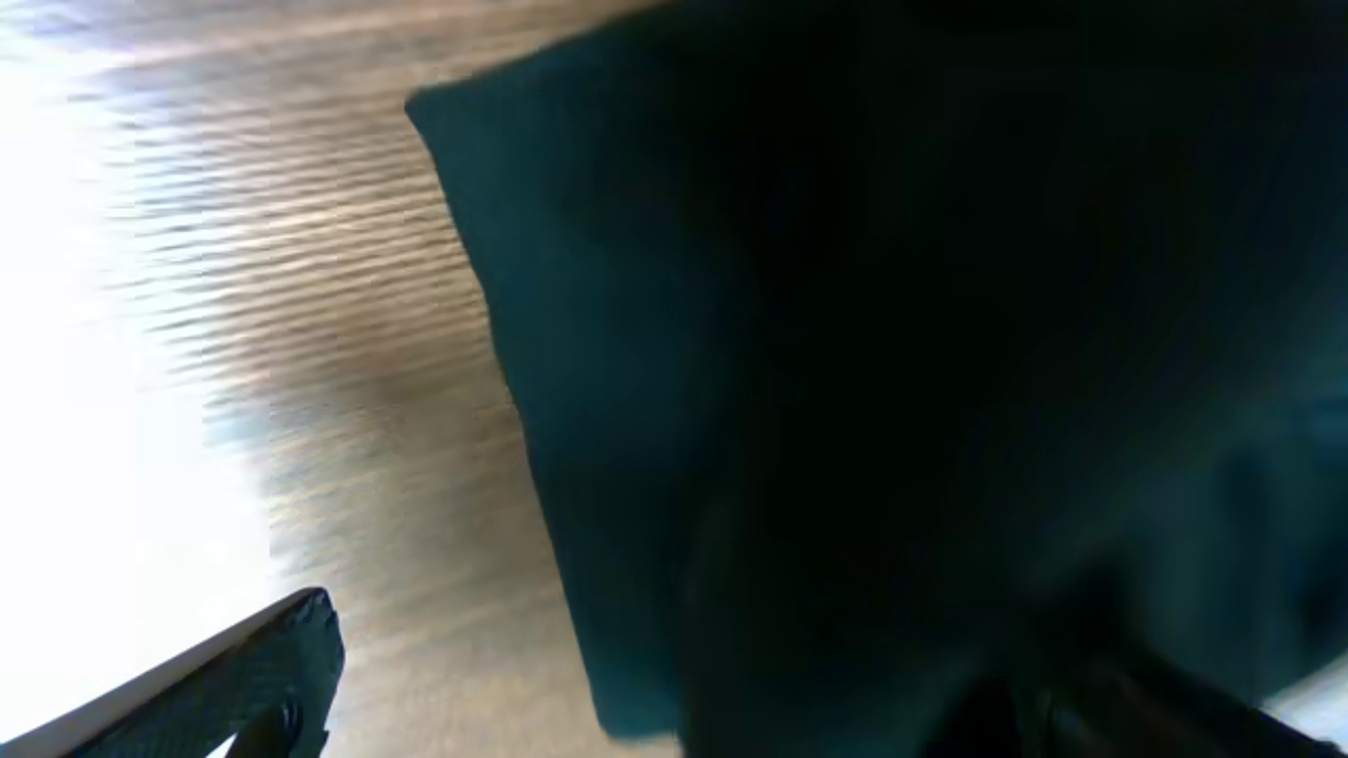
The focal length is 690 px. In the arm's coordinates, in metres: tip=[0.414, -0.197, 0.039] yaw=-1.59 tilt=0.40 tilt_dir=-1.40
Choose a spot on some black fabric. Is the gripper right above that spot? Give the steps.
Black fabric: at (906, 251)
Spot straight below the gripper: (581, 471)
Error right in the image ≈ 0.060 m
Error up in the image ≈ 0.042 m
Image right, in the arm's axes = (cos(yaw), sin(yaw)) = (cos(-1.59), sin(-1.59)) = (-0.019, -1.000)
Image up, in the arm's axes = (-sin(yaw), cos(yaw)) = (1.000, -0.019)
Move = error right × image right + error up × image up = 0.060 × (-0.019, -1.000) + 0.042 × (1.000, -0.019) = (0.041, -0.061) m
New position = tip + move = (0.414, -0.197) + (0.041, -0.061) = (0.455, -0.258) m
Distance to move = √(0.041² + (-0.061)²) = 0.073 m
Lined up (within 0.02 m)? 0.073 ≥ 0.02, so no
